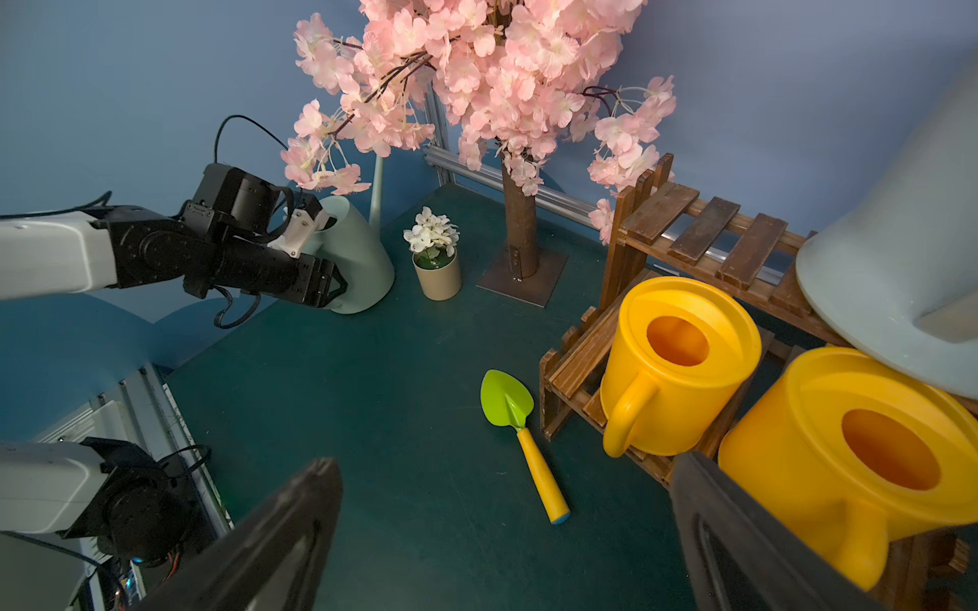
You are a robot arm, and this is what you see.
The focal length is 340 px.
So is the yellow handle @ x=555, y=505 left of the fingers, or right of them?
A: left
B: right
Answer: B: right
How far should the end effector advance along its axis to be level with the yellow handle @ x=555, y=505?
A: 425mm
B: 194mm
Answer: B: 194mm
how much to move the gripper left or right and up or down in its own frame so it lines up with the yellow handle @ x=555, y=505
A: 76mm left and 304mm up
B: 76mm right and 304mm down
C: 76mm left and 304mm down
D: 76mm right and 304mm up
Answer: B: 76mm right and 304mm down
